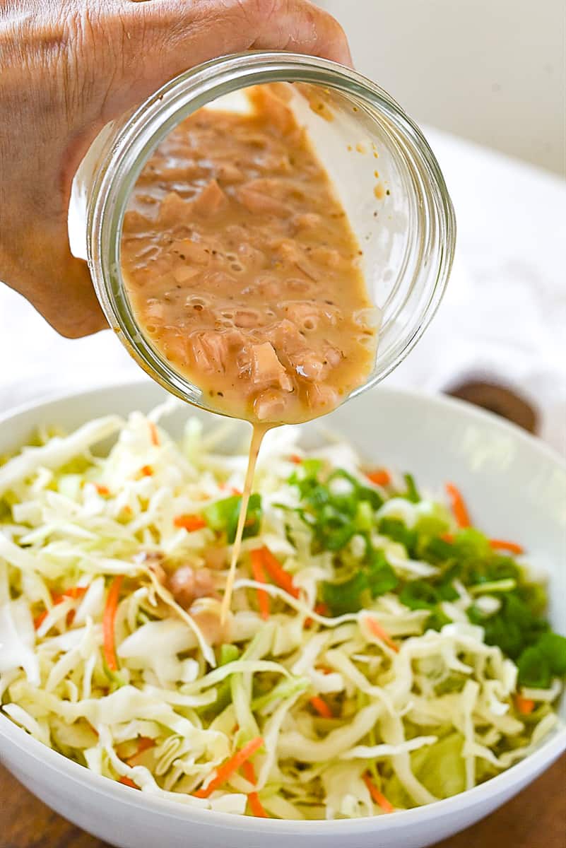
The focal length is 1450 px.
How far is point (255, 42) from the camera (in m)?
0.330
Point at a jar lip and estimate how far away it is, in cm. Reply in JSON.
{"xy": [186, 104], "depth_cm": 31.5}
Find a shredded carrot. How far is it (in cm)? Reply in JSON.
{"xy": [111, 622], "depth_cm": 37.8}
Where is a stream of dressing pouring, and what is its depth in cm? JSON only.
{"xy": [242, 513], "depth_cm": 36.7}
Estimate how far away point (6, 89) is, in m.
0.320
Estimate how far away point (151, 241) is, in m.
0.338
